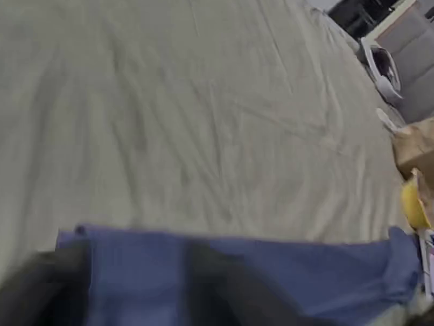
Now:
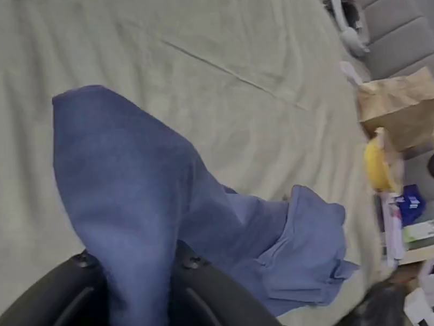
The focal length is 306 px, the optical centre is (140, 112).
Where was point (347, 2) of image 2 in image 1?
[378, 52]
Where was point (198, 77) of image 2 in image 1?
[259, 131]
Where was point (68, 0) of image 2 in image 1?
[153, 66]
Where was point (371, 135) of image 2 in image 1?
[407, 177]
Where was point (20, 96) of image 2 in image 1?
[127, 146]
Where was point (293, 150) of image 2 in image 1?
[339, 193]
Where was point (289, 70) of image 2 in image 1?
[331, 122]
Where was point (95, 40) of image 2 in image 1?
[178, 100]
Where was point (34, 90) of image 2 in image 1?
[136, 139]
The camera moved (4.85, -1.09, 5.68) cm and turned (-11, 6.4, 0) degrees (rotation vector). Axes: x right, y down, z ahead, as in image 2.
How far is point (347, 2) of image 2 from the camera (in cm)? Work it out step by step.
In image 1: (378, 52)
Lens distortion: too large to triangulate
Estimated depth ≈ 97.6 cm
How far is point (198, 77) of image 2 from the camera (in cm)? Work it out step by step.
In image 1: (259, 131)
Lens distortion: too large to triangulate
Estimated depth ≈ 36.5 cm
